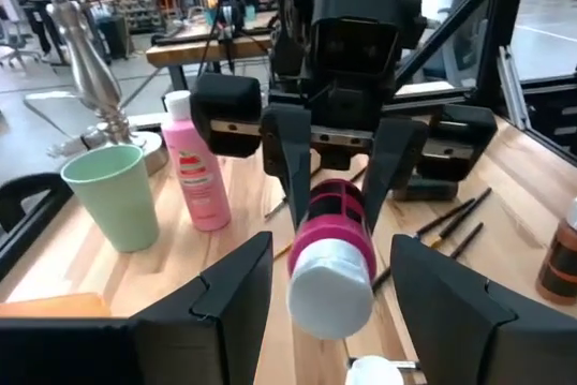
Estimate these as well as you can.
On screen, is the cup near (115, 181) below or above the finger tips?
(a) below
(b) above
(b)

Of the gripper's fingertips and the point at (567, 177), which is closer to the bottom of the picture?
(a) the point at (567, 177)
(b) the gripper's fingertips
(b)

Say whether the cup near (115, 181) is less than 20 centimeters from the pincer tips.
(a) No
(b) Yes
(a)

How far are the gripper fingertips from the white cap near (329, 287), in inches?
0.4 inches

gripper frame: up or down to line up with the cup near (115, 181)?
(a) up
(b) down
(b)

